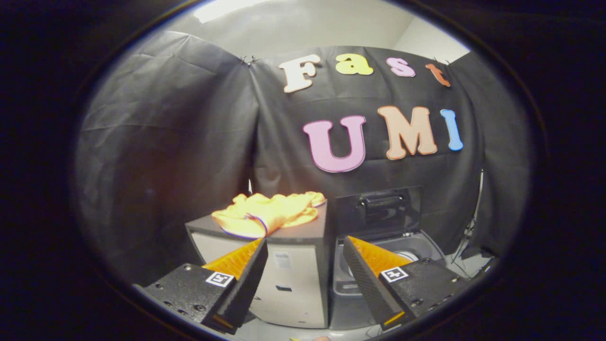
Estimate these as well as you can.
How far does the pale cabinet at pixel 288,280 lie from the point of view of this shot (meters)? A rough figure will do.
0.28
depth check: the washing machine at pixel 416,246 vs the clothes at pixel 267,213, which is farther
washing machine
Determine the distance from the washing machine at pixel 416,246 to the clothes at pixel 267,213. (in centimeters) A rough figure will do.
55
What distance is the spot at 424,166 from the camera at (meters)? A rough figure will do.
0.64
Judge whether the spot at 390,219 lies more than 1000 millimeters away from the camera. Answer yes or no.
No
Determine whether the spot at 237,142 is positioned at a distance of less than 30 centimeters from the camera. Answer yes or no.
No
